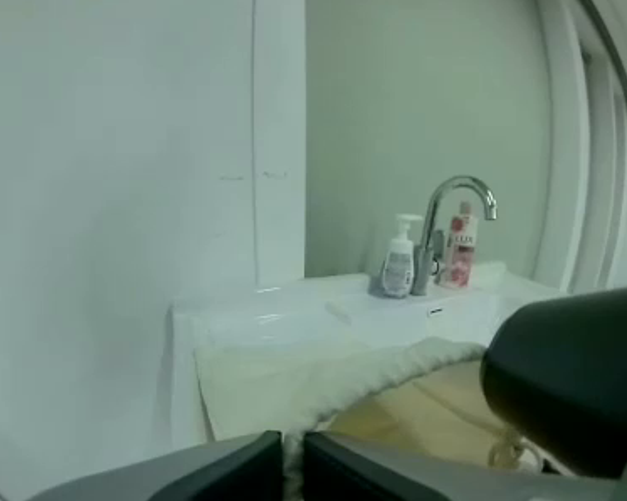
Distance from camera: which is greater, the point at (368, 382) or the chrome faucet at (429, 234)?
As for the point at (368, 382) and the chrome faucet at (429, 234), the farther away is the chrome faucet at (429, 234).
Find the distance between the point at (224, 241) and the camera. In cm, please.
In this image, the depth of the point at (224, 241) is roughly 42.3 cm.
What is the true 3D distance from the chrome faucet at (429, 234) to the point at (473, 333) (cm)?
Straight-line distance, the chrome faucet at (429, 234) to the point at (473, 333): 29.4 cm.
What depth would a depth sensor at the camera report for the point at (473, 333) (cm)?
The estimated depth of the point at (473, 333) from the camera is 58.0 cm.
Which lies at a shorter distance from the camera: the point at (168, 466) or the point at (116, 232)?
For the point at (168, 466) versus the point at (116, 232), closer to the camera is the point at (168, 466).
